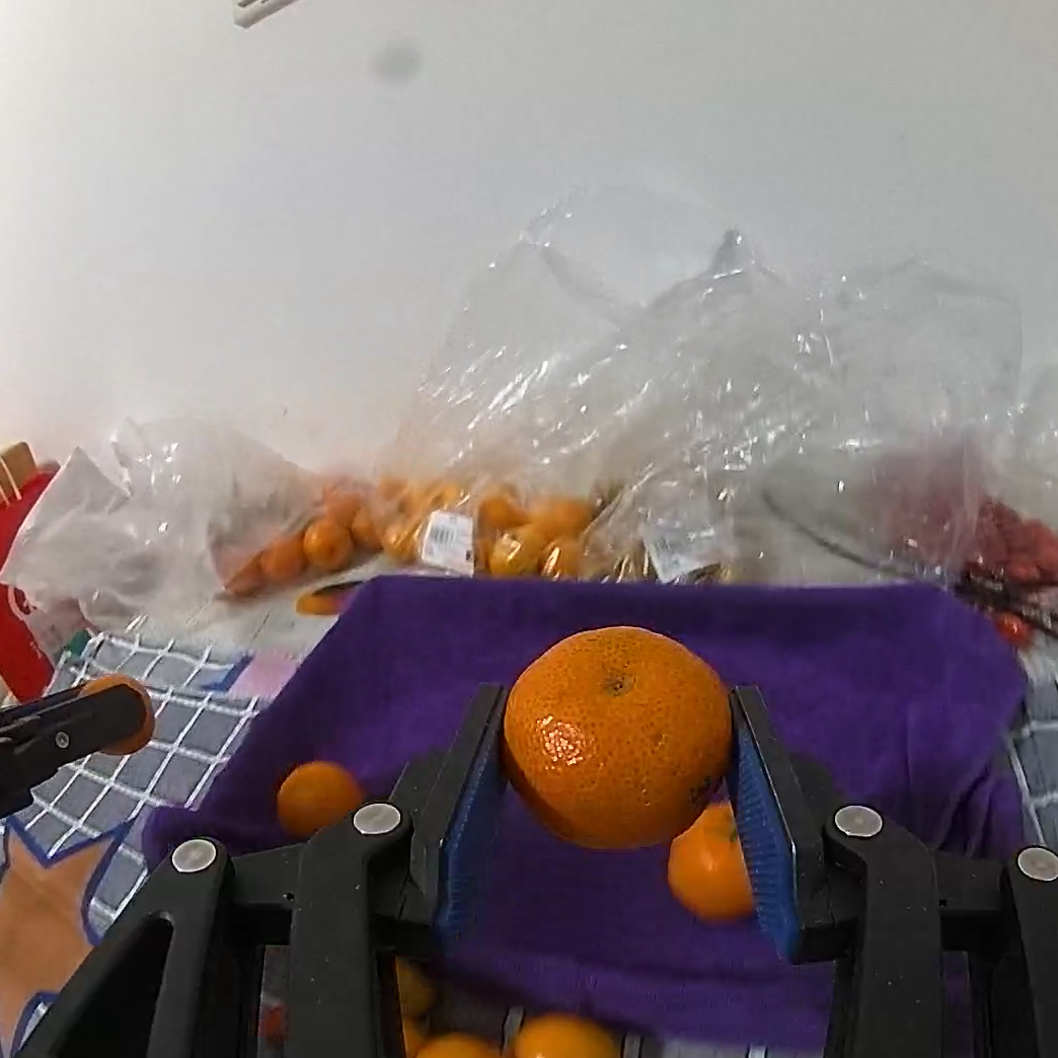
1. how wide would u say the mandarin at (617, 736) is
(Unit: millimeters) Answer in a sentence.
From the image, the width of the mandarin at (617, 736) is estimated at 39 millimeters.
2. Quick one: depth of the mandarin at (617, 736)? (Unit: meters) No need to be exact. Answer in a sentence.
The z-distance from the camera to the mandarin at (617, 736) is 0.10 meters.
